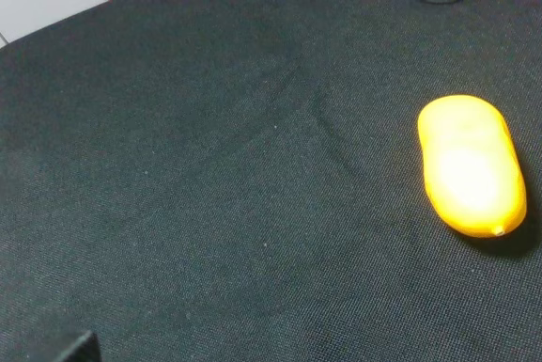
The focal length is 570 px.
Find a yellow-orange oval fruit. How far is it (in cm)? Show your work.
Pixel: (471, 165)
Endpoints: (424, 176), (516, 156)
Span in pixels = sqrt((516 - 424)**2 + (176 - 156)**2) = 94 px
Actual span ~ 5.9 cm
Depth = focal length * actual span / span in pixels = 570 * 5.9 / 94 = 35.8 cm
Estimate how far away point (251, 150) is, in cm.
46.6
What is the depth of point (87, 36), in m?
0.584
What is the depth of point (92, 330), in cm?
40.4
